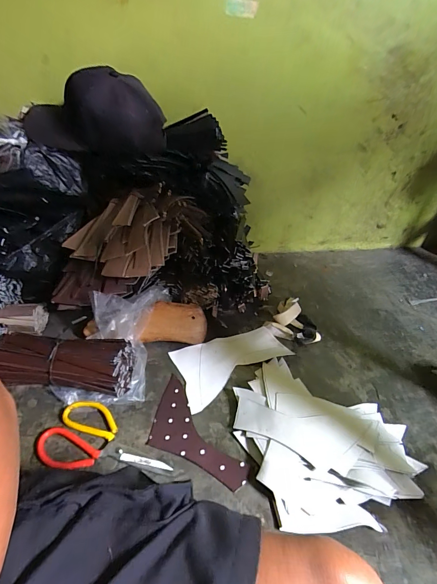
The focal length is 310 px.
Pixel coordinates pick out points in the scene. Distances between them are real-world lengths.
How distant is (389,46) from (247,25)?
1.184 ft

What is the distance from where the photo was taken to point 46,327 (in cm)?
68.2

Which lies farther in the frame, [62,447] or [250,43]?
[250,43]

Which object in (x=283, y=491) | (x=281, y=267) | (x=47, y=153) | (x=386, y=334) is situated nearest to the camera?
(x=283, y=491)

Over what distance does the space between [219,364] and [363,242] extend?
2.370 feet

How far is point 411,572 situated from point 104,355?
0.505 metres

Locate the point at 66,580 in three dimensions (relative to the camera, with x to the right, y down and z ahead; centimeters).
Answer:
(-11.0, 20.8, 22.8)

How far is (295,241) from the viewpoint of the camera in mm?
1016

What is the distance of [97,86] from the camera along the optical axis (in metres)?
0.581

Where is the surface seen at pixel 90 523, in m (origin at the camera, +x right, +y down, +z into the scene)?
(-0.104, 0.189, 0.257)

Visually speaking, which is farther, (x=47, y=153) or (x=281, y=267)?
(x=281, y=267)

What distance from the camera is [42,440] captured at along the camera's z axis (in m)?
0.475

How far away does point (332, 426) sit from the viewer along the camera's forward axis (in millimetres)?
481

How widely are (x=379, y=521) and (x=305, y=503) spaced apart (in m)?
0.099

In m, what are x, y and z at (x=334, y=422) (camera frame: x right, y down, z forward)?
(0.180, 0.202, 0.487)

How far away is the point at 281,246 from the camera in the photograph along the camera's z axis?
101.1cm

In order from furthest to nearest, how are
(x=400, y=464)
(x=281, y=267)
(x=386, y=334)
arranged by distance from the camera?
(x=281, y=267) → (x=386, y=334) → (x=400, y=464)

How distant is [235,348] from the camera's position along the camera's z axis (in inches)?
26.00

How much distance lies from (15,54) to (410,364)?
3.348ft

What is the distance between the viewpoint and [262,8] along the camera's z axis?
638mm

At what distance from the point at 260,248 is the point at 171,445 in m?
0.669

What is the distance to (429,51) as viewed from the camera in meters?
0.781

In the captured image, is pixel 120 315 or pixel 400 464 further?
pixel 120 315
